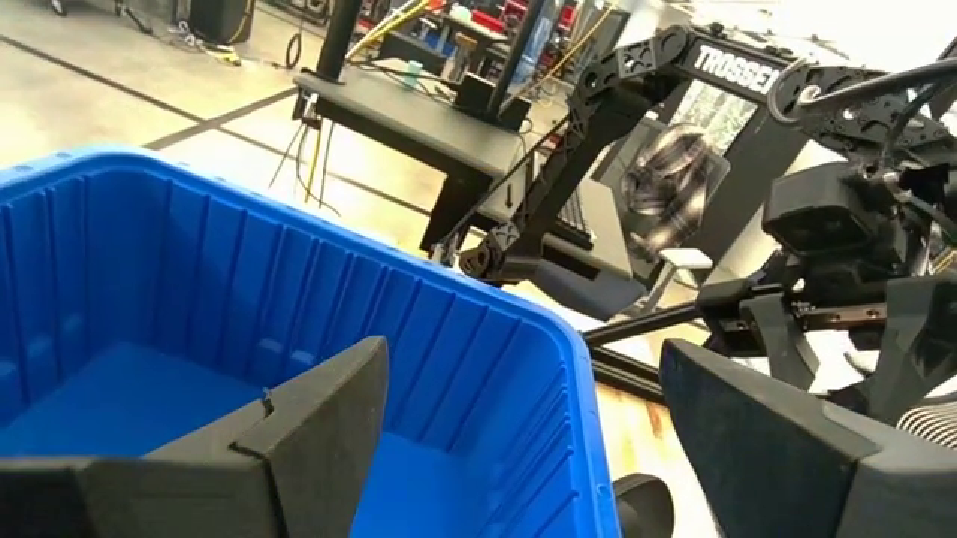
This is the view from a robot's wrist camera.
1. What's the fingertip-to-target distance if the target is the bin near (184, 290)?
17.5 inches.
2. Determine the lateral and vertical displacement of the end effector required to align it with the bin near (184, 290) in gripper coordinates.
Left: 11.4 inches, down: 4.4 inches.
